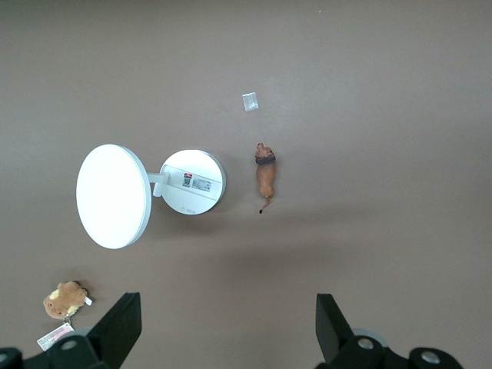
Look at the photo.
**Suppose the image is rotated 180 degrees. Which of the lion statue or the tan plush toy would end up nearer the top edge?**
The tan plush toy.

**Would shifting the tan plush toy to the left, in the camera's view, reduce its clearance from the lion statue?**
No.

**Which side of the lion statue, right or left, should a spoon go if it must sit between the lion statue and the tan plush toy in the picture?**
Left.

